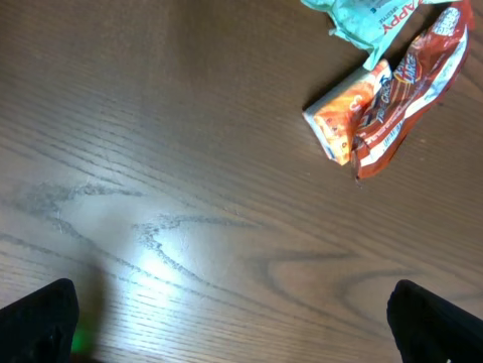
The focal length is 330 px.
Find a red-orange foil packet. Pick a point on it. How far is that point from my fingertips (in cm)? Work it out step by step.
Where the fingertips would meet: pixel (228, 298), depth ~ 9.5 cm
Red-orange foil packet: pixel (429, 67), depth ~ 25.3 cm
Ahead = object depth - fingertip depth = 25.3 - 9.5 = 15.8 cm
Right of the fingertips ~ 15.5 cm
Down from the fingertips ~ -12.3 cm
Straight-line distance = sqrt(ahead**2 + right**2 + down**2) = sqrt(15.8**2 + 15.5**2 + (-12.3)**2) = 25.3 cm
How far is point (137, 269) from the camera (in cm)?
30.2
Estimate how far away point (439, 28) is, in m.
0.255
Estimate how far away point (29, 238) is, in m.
0.278
